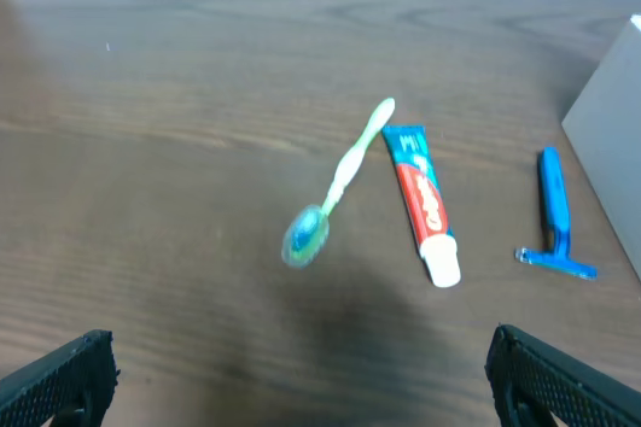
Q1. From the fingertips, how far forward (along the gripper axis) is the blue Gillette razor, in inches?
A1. 5.1 inches forward.

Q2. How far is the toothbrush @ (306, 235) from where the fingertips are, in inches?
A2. The toothbrush @ (306, 235) is 5.7 inches away.

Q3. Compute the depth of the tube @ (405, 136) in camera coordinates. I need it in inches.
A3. Around 12.1 inches.

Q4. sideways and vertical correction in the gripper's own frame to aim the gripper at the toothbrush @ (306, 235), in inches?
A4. It's 0.3 inches right and 1.8 inches down.

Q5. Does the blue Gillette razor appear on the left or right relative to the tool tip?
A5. Pretty sure it's right.

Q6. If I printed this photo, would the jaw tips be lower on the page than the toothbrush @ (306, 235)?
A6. Yes.

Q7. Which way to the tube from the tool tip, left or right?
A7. Right.

